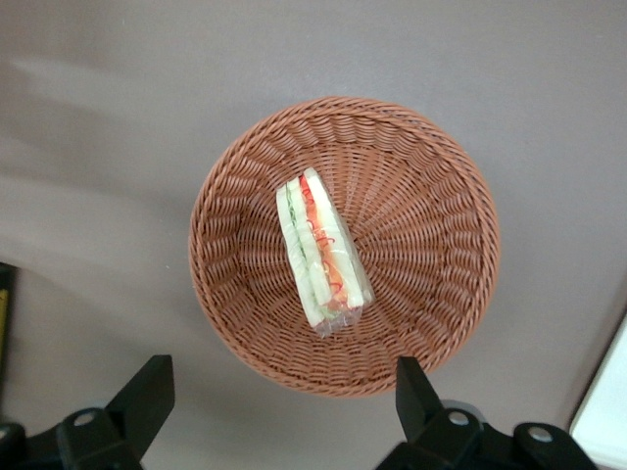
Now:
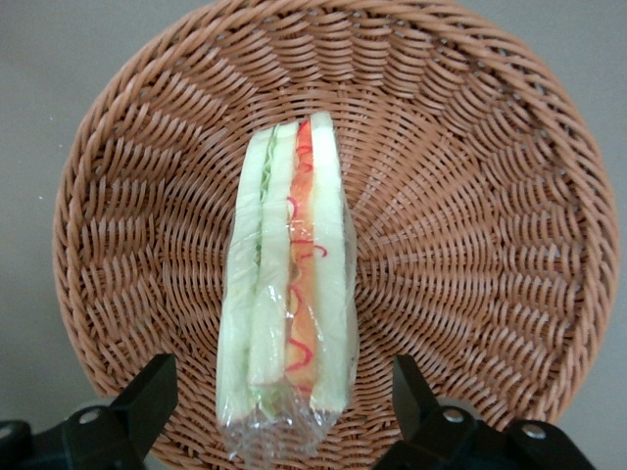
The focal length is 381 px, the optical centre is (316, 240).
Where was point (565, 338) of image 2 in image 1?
[481, 241]
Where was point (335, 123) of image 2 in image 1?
[317, 167]
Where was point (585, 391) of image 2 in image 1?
[525, 269]
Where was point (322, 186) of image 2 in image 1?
[321, 208]
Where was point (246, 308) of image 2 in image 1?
[306, 277]
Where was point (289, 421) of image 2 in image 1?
[341, 315]
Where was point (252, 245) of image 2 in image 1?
[298, 248]
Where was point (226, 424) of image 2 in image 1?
[316, 325]
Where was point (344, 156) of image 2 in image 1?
[329, 183]
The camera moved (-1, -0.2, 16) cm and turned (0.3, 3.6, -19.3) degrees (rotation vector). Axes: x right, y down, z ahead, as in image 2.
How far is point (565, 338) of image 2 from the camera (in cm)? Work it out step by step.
Same point in image 1: (481, 241)
Lens distortion: small
Without the rotation = (481, 241) rotated by (-0.3, -3.6, 19.3) degrees = (444, 292)
Shift in x = 444 - 565 = -121 px
Pixels from centre = 444 - 316 = 128 px
Depth = (focal length * move right - pixels from centre * move ahead) / shift = (381 * (-1) - 128 * 16) / (-121) = (-381 - 2048) / (-121) = -2429 / (-121) = 20.1 cm
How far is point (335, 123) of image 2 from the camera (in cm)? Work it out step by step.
Same point in image 1: (317, 167)
Lens distortion: small
Without the rotation = (317, 167) rotated by (-0.3, -3.6, 19.3) degrees = (317, 169)
Shift in y = 169 - 123 = 46 px
Pixels from centre = 169 - 240 = -71 px
Depth = (focal length * move down - pixels from centre * move ahead) / shift = (381 * (-0.2) - (-71) * 16) / 46 = (-76.2 - (-1136)) / 46 = 1059.8 / 46 = 23.0 cm
